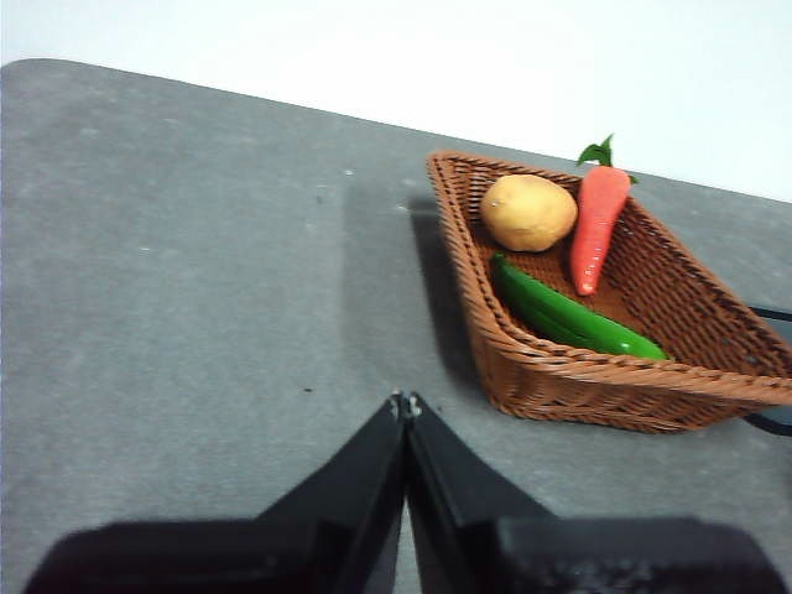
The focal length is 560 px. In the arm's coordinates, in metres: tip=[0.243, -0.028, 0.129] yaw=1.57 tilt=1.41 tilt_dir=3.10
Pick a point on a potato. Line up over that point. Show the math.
Potato: pixel (529, 210)
Going straight down, the gripper lands: below the image
Error right in the image ≈ 0.112 m
Error up in the image ≈ 0.327 m
Image right, in the arm's axes = (cos(yaw), sin(yaw)) = (cos(1.57), sin(1.57)) = (0.001, 1.000)
Image up, in the arm's axes = (-sin(yaw), cos(yaw)) = (-1.000, 0.001)
Move = error right * image right + error up * image up = 0.112 * (0.001, 1.000) + 0.327 * (-1.000, 0.001) = (-0.327, 0.112) m
New position = tip + move = (0.243, -0.028) + (-0.327, 0.112) = (-0.084, 0.084) m
Distance to move = sqrt((-0.327)^2 + 0.112^2) = 0.346 m
Already lined up (within 0.02 m)? 0.346 >= 0.02, so no
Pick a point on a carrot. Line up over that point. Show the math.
Carrot: pixel (597, 223)
Going straight down, the gripper lands: below the image
Error right in the image ≈ 0.175 m
Error up in the image ≈ 0.342 m
Image right, in the arm's axes = (cos(yaw), sin(yaw)) = (cos(1.57), sin(1.57)) = (0.001, 1.000)
Image up, in the arm's axes = (-sin(yaw), cos(yaw)) = (-1.000, 0.001)
Move = error right * image right + error up * image up = 0.175 * (0.001, 1.000) + 0.342 * (-1.000, 0.001) = (-0.342, 0.175) m
New position = tip + move = (0.243, -0.028) + (-0.342, 0.175) = (-0.099, 0.147) m
Distance to move = sqrt((-0.342)^2 + 0.175^2) = 0.384 m
Already lined up (within 0.02 m)? 0.384 >= 0.02, so no
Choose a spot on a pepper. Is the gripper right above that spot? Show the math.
Pepper: pixel (576, 319)
Going straight down, the gripper lands: below the image
Error right in the image ≈ 0.127 m
Error up in the image ≈ 0.206 m
Image right, in the arm's axes = (cos(yaw), sin(yaw)) = (cos(1.57), sin(1.57)) = (0.001, 1.000)
Image up, in the arm's axes = (-sin(yaw), cos(yaw)) = (-1.000, 0.001)
Move = error right * image right + error up * image up = 0.127 * (0.001, 1.000) + 0.206 * (-1.000, 0.001) = (-0.206, 0.127) m
New position = tip + move = (0.243, -0.028) + (-0.206, 0.127) = (0.037, 0.099) m
Distance to move = sqrt((-0.206)^2 + 0.127^2) = 0.242 m
Lined up (within 0.02 m)? 0.242 >= 0.02, so no
